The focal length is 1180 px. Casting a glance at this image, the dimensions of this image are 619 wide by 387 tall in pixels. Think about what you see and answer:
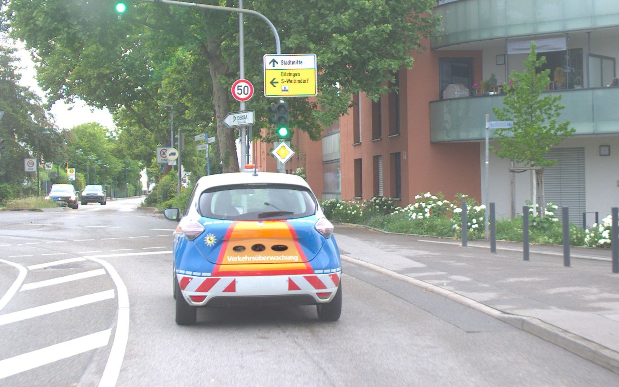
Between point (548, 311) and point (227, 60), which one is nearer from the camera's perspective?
point (548, 311)

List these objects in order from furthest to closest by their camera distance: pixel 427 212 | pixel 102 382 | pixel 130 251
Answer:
pixel 427 212 > pixel 130 251 > pixel 102 382

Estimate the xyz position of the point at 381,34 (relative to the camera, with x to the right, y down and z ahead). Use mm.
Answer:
(1859, -4112, 30552)

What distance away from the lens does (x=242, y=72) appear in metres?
37.0

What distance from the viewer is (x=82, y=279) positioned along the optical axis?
18.0m

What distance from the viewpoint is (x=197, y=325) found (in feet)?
37.5

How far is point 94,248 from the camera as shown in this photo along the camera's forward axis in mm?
25700

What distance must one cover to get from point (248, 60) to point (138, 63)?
26.7m

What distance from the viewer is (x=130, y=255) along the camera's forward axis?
75.6 ft

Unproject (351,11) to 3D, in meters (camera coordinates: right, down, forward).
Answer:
(1.11, -4.80, 31.25)

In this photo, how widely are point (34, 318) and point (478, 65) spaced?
84.2ft

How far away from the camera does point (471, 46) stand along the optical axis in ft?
118

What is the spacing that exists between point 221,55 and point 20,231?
8.39 metres

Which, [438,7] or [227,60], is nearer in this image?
[438,7]

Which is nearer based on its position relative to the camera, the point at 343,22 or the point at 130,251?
the point at 130,251

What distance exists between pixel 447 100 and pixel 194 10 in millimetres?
8489

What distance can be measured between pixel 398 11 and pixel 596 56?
6.67 m

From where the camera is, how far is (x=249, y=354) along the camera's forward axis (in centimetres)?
1034

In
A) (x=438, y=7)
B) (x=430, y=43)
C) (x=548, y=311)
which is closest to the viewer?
(x=548, y=311)

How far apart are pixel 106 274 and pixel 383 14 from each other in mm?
14472

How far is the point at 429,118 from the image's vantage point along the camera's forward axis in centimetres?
3644

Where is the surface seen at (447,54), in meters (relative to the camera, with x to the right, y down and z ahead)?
(4.27, -4.29, 36.46)

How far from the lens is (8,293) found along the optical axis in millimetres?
16330
